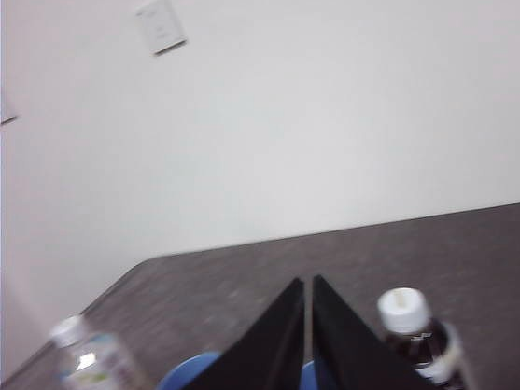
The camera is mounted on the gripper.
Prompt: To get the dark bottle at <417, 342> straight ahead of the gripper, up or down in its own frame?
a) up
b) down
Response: b)

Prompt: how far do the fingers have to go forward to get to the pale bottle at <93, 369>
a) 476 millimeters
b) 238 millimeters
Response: b)

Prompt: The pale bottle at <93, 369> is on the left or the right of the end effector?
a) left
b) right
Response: a)

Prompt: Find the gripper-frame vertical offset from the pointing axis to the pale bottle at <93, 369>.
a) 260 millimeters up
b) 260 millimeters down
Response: b)

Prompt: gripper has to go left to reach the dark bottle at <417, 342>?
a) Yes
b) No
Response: b)

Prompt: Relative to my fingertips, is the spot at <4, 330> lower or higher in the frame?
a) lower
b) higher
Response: a)

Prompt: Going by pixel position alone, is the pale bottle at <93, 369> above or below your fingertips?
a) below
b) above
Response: a)

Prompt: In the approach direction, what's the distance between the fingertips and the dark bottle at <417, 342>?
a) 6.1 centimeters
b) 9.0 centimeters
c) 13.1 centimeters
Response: c)

